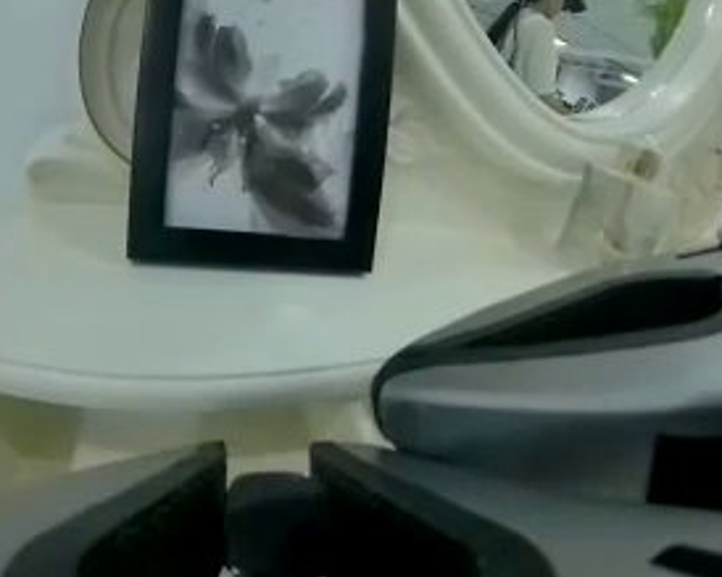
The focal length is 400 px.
need distance pixel (238,125) to pixel (117,301)
(in cm) Answer: 9.2 centimetres.
Tell me how far it is between pixel (175,341) and pixel (198,172). (in cm) Answer: 7.6 centimetres.
How far is pixel (238,125) from where the picture was taken (cm)? Answer: 15.9 centimetres.
Work out how far pixel (483,328) is from the camera's viewpoint. (in cm) Answer: 11.0 centimetres.
